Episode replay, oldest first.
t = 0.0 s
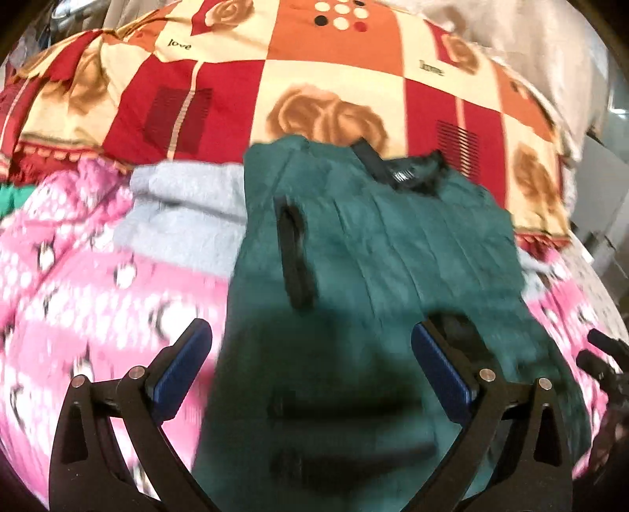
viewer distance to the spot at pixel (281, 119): 14.1 inches.
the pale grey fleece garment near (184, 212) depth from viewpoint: 11.6 inches.
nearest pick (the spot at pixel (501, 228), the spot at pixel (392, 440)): The spot at pixel (392, 440).
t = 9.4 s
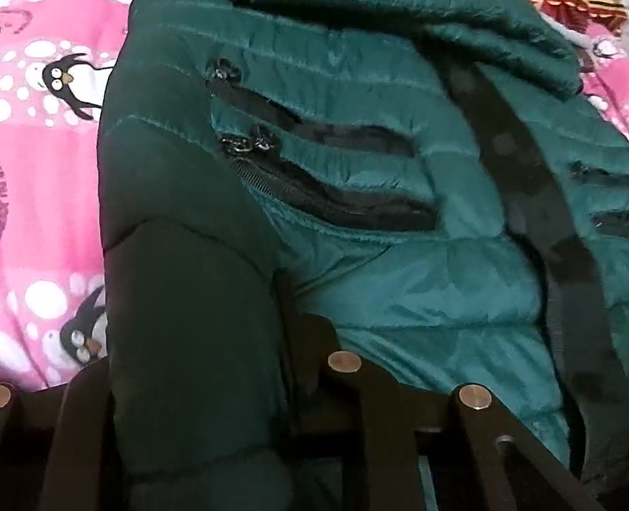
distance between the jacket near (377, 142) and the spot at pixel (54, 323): 6.6 inches.
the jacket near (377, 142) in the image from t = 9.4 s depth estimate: 7.7 inches.
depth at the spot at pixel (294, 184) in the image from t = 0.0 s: 10.3 inches.
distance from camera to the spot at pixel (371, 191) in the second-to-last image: 10.4 inches.
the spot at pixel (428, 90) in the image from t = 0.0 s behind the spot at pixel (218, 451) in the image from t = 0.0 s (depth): 9.8 inches.
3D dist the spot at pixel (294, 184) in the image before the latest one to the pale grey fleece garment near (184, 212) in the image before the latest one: 6.2 inches.
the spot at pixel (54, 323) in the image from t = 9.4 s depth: 6.3 inches.
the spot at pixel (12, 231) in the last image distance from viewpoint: 6.1 inches.
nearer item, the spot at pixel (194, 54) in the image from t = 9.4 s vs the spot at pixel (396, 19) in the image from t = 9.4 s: The spot at pixel (194, 54) in the image from t = 9.4 s.
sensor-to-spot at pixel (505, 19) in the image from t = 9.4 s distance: 11.1 inches.
